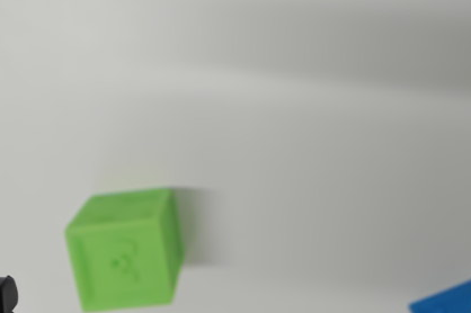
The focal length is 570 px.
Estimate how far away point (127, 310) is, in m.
0.397
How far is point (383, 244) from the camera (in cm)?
38.0
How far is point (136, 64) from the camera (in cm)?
34.9
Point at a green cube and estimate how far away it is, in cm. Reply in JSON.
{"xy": [124, 235], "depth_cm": 32.6}
